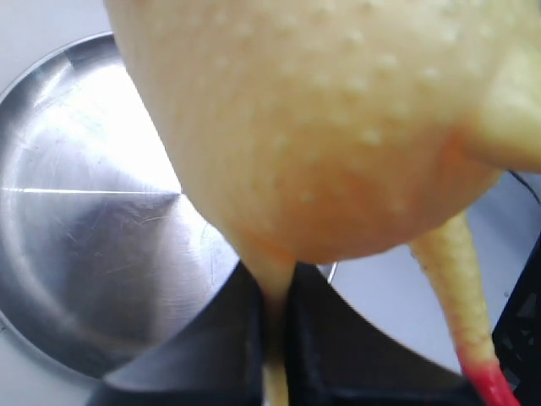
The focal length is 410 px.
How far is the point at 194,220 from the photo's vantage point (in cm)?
30.2

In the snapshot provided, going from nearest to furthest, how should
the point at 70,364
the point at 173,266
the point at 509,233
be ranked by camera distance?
1. the point at 70,364
2. the point at 173,266
3. the point at 509,233

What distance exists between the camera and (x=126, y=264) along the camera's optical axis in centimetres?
27.8

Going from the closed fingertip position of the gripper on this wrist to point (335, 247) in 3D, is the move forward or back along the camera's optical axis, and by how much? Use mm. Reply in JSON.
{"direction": "back", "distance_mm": 43}

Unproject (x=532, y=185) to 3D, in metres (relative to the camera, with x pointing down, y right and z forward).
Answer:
(0.001, 0.273, 0.435)

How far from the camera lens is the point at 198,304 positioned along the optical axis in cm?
28.6

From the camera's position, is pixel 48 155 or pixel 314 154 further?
pixel 48 155

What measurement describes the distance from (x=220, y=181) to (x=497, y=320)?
384mm

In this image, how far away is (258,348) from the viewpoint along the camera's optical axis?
0.067m

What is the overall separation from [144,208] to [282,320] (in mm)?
222

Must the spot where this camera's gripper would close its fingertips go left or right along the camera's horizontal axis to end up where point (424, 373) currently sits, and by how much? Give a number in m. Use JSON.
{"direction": "right", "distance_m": 0.020}

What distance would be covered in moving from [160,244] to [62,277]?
0.203ft

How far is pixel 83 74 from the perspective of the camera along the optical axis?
301 mm

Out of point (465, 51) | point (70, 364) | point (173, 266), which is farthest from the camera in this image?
point (173, 266)

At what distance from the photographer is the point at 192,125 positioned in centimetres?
7.8

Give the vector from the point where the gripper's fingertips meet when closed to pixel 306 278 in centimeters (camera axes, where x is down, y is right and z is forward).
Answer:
(-1.0, 0.7, -2.4)

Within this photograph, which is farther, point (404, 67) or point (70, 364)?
point (70, 364)

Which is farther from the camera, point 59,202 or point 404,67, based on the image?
point 59,202

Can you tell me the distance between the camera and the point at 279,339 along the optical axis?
0.310 ft

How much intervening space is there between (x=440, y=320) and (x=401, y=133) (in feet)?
1.091

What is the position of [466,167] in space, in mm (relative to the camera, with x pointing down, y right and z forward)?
(-3, 33, 69)

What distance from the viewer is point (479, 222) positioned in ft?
1.305

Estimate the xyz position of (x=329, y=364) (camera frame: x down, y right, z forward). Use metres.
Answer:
(0.026, 0.009, 0.061)

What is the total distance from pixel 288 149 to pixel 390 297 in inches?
12.02

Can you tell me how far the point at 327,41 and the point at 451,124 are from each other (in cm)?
2.3

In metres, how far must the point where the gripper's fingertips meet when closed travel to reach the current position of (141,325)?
0.183

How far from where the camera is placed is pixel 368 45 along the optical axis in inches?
2.50
